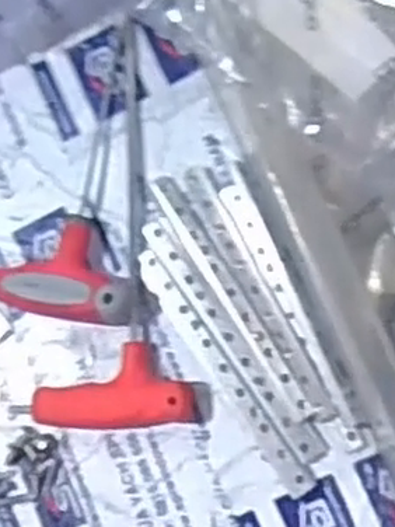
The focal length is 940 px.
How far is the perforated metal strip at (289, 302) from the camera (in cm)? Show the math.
Edge pixels: (225, 186), (345, 422)
Real size ≈ 12.3 cm
Size in pixels = √((345 − 225)² + (422 − 186)²) = 265 px
Distance from the camera = focal length × real size / size in pixels = 940 × 12.3 / 265 = 43.6 cm
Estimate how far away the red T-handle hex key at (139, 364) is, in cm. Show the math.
Edge pixels: (126, 20), (206, 416)
Real size ≈ 19.2 cm
Size in pixels = √((206 − 126)² + (416 − 20)²) = 404 px
Distance from the camera = focal length × real size / size in pixels = 940 × 19.2 / 404 = 44.7 cm
